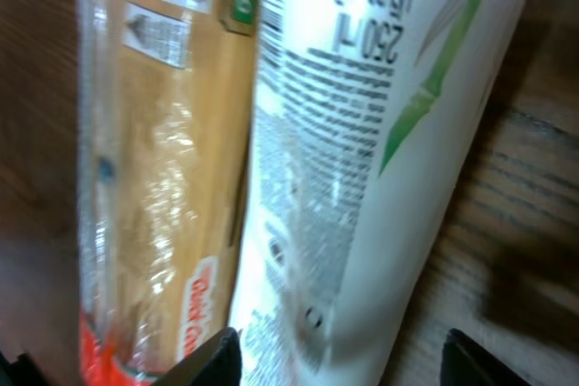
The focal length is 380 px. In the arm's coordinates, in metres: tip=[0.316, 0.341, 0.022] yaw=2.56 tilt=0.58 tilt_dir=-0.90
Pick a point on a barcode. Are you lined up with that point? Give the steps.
Barcode: at (273, 22)
Going straight down, the gripper lands at: (338, 350)
Gap right in the image: about -0.009 m
Gap up in the image: about 0.074 m
Image right, in the arm's axes = (cos(yaw), sin(yaw)) = (cos(2.56), sin(2.56)) = (-0.836, 0.549)
Image up, in the arm's axes = (-sin(yaw), cos(yaw)) = (-0.549, -0.836)
Move = gap right * image right + gap up * image up = -0.009 * (-0.836, 0.549) + 0.074 * (-0.549, -0.836) = (-0.033, -0.067) m
Goal = tip + move = (0.316, 0.341) + (-0.033, -0.067) = (0.283, 0.274) m
Length of the move = sqrt((-0.033)^2 + (-0.067)^2) = 0.075 m
Lined up (within 0.02 m)? 0.075 >= 0.02, so no
